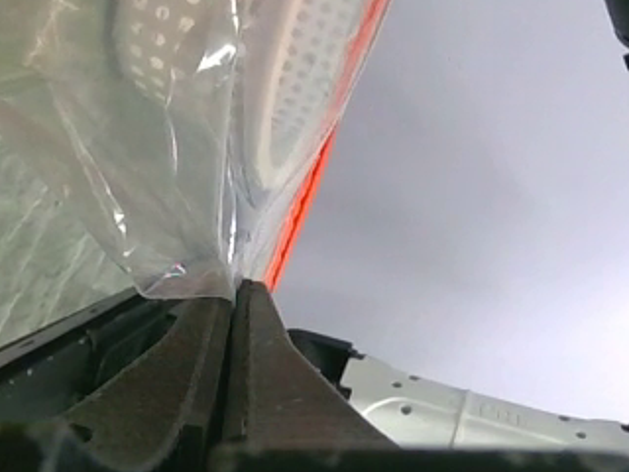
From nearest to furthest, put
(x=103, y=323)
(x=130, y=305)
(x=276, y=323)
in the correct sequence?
(x=276, y=323)
(x=103, y=323)
(x=130, y=305)

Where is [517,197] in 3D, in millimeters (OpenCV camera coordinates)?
(205, -40, 791)

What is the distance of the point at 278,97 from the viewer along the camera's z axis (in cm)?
17.1

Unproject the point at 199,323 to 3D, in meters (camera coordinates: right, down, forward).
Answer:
(-0.017, 0.013, 0.116)

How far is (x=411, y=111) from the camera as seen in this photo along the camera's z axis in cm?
79.3

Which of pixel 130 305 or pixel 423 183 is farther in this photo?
pixel 423 183

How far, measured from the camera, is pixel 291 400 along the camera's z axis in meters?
0.088

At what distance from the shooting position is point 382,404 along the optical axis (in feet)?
1.654

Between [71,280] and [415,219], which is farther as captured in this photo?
[415,219]

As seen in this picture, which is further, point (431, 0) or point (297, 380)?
point (431, 0)

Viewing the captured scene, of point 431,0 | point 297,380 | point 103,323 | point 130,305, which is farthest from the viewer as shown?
point 431,0

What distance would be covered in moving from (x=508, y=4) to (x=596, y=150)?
168 millimetres

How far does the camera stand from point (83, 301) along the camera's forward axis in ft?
1.407

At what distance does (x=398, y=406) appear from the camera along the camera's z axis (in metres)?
0.505

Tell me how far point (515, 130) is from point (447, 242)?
0.133 meters

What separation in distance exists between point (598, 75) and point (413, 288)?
0.280 m

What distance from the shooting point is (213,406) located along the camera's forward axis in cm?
8.7

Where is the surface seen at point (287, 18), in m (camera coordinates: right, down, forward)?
(-0.006, -0.050, 0.175)

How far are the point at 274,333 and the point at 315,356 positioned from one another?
16.84 inches

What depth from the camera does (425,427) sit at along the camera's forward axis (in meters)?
0.497

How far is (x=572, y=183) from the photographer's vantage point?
779 mm

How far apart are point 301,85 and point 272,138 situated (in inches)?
0.64

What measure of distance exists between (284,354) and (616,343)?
0.765 meters
